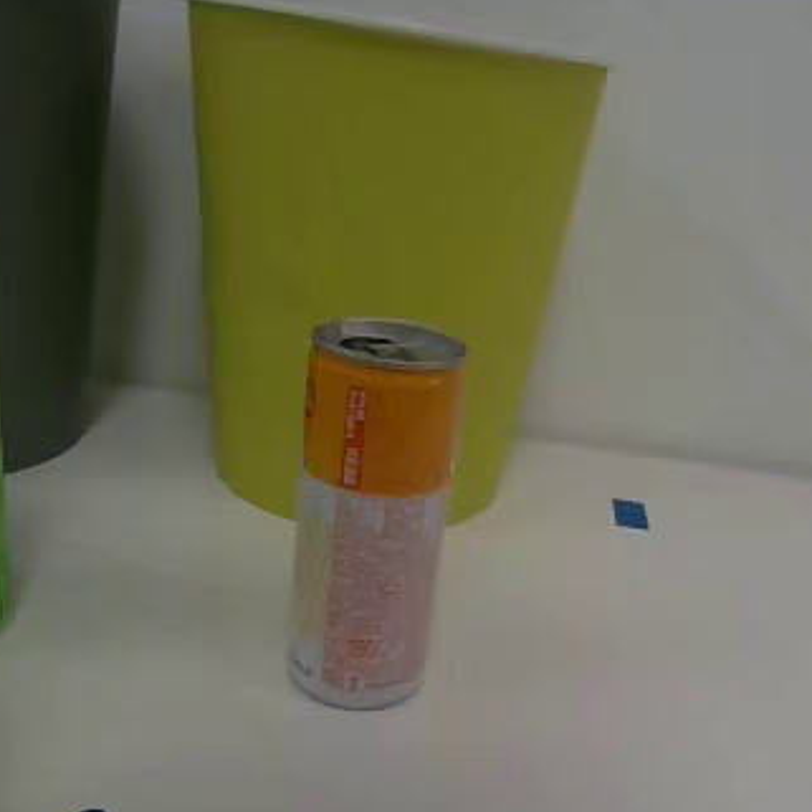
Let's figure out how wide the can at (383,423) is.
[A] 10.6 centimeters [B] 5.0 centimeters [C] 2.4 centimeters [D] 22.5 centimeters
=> B
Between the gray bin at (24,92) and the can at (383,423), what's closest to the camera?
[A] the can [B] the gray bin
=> A
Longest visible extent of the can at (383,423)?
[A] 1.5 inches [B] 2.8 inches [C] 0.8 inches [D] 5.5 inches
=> D
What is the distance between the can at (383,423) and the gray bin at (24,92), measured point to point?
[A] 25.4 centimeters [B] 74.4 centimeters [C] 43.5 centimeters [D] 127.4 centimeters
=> A
